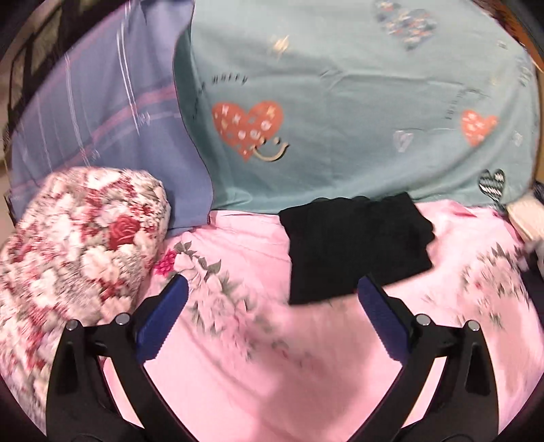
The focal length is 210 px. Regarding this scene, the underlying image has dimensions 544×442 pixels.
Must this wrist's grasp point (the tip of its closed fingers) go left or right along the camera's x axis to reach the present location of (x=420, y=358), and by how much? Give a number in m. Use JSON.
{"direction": "right", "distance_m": 0.050}

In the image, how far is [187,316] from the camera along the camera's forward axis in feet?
0.91

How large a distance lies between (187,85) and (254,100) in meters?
0.14

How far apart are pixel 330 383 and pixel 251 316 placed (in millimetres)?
149

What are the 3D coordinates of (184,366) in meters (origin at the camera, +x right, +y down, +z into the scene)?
(-0.120, 0.207, 0.216)

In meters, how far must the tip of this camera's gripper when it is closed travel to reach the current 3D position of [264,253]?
0.23

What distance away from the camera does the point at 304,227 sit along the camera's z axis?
13.50 inches

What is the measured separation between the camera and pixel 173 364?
216mm

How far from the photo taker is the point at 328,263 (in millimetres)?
288

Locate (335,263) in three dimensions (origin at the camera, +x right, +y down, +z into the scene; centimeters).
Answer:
(9.2, 6.7, 28.8)

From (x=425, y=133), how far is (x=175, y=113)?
49.2 centimetres

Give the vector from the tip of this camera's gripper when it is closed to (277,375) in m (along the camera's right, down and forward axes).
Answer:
(0.007, 0.165, 0.077)

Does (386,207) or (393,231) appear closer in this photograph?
(393,231)

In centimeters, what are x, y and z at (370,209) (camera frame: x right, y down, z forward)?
(18.0, -1.3, 35.0)

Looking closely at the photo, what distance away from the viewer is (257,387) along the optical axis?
0.20m

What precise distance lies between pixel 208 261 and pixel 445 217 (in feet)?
1.62

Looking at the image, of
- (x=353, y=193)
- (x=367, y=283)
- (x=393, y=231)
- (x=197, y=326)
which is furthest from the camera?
(x=353, y=193)

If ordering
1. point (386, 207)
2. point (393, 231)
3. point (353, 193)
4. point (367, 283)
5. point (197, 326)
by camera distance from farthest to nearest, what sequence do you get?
point (353, 193) > point (386, 207) > point (393, 231) > point (197, 326) > point (367, 283)

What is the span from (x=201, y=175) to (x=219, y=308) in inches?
9.62

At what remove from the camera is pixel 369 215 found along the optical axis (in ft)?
1.11

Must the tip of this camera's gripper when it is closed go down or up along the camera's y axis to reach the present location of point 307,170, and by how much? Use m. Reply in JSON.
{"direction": "up", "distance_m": 0.127}

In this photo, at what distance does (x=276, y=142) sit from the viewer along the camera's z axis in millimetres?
378

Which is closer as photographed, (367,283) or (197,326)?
(367,283)

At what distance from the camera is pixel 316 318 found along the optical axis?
26.3 centimetres

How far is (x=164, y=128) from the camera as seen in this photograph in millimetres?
343

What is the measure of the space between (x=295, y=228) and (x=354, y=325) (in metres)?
0.18

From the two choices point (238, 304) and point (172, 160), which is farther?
point (172, 160)
